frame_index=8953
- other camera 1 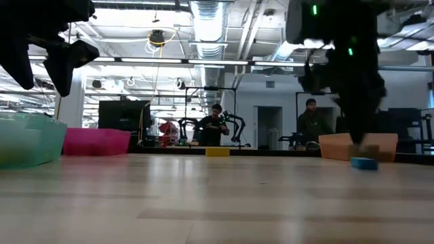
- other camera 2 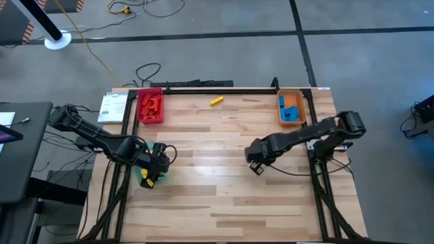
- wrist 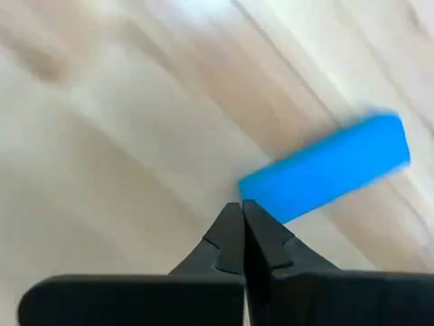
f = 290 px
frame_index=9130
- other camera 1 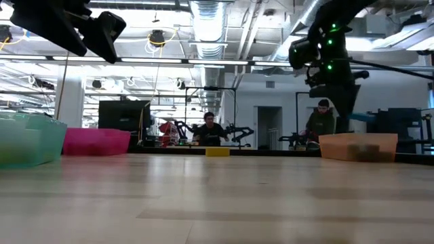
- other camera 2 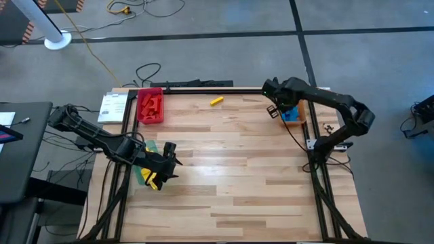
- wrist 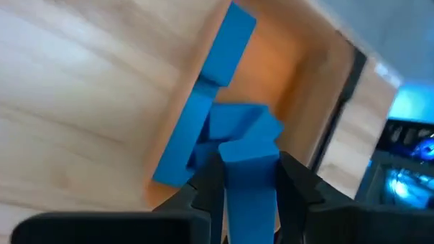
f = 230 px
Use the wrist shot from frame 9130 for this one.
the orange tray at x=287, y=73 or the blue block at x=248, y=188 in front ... the blue block
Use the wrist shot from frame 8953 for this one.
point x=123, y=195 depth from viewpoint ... 136mm
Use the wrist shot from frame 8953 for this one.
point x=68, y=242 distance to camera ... 139mm
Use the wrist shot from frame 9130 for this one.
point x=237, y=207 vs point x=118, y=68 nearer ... point x=237, y=207
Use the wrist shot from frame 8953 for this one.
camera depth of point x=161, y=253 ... 148mm
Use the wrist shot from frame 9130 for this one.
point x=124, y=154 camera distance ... 203mm
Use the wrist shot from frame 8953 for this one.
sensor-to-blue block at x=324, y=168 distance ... 133mm
